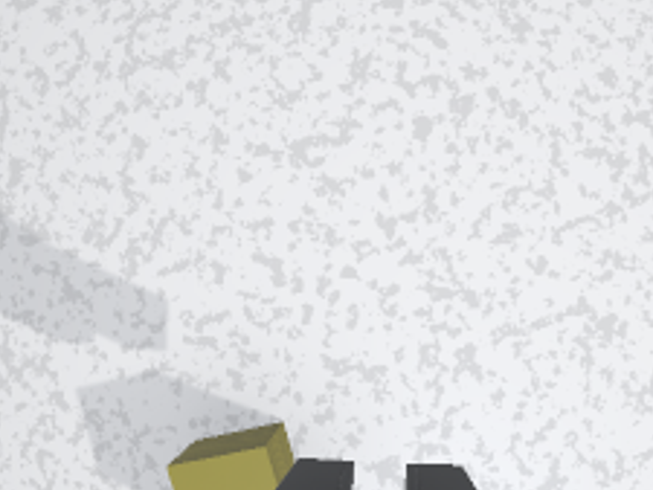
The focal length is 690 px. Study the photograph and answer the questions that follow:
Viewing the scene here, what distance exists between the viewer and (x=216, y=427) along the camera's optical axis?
0.659 ft

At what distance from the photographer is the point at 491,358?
19.3 centimetres

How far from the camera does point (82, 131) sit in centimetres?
20.7

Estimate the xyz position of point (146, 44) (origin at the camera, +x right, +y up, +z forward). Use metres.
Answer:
(-0.057, 0.062, 0.206)

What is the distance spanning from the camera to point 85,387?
0.206 metres

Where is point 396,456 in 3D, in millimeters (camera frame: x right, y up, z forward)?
(20, -62, 195)

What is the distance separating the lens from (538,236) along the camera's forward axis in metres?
0.192

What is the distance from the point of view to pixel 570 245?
191mm

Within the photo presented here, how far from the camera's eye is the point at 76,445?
20.6cm

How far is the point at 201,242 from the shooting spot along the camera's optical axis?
0.202m

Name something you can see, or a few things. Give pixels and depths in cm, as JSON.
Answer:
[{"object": "cube", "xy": [230, 474], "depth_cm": 17.2}]
